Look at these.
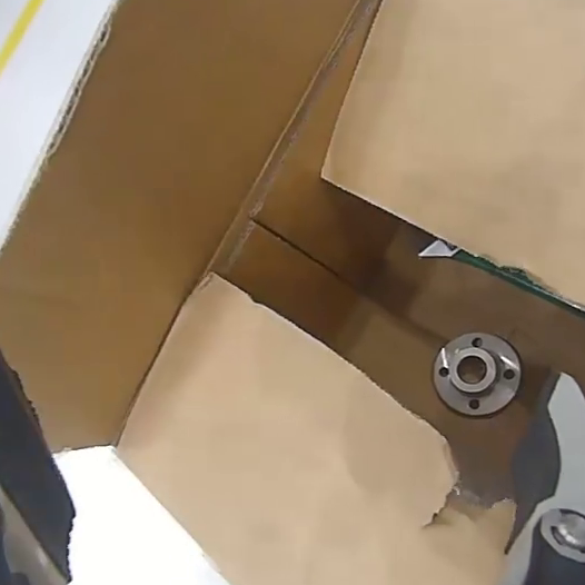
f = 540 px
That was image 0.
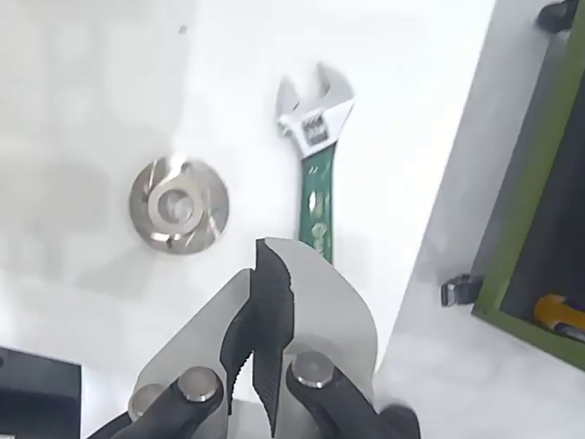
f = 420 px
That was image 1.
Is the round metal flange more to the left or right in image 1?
Left
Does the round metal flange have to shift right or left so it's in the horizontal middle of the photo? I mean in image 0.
Left
